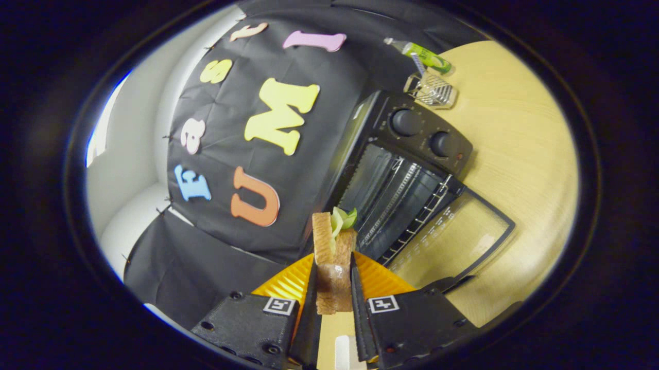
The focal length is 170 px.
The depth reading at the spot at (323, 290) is 10.6 cm.
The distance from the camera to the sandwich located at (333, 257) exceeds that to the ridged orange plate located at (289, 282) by 2.9 cm.
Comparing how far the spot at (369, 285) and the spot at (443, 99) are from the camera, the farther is the spot at (443, 99).
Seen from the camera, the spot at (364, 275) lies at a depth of 10.1 cm.
